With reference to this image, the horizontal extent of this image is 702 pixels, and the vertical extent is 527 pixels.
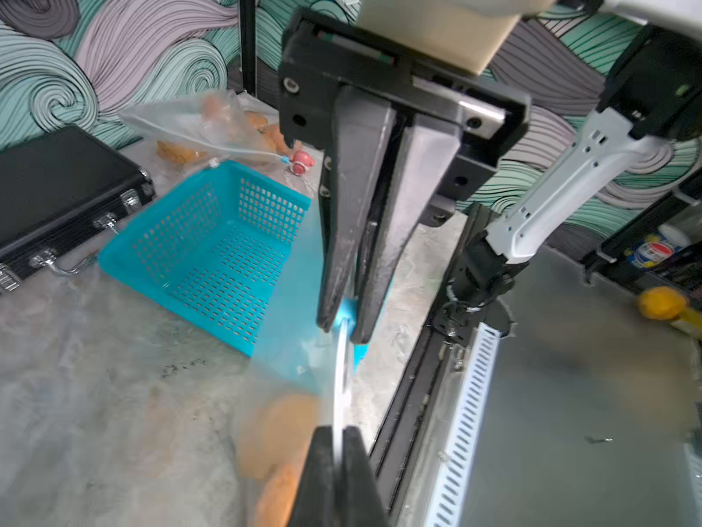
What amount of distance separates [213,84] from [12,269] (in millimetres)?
616

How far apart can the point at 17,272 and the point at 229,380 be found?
0.331m

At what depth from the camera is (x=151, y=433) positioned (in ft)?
1.133

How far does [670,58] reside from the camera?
0.303m

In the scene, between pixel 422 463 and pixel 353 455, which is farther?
pixel 422 463

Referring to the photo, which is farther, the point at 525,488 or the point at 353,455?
the point at 525,488

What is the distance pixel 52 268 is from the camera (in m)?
0.417

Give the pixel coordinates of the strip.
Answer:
(339,374)

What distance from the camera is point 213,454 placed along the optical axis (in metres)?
0.351

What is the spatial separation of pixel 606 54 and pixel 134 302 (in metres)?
0.882

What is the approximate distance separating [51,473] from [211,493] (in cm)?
17.4

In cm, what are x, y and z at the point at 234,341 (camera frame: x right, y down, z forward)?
(-13.9, 8.7, 34.2)

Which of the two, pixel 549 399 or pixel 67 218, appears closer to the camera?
pixel 67 218

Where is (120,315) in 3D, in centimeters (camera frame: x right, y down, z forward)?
(-33.9, 7.2, 41.1)

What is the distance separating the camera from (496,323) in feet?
1.885

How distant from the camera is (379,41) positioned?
0.113m

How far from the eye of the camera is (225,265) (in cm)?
50.3

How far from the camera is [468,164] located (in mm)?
132
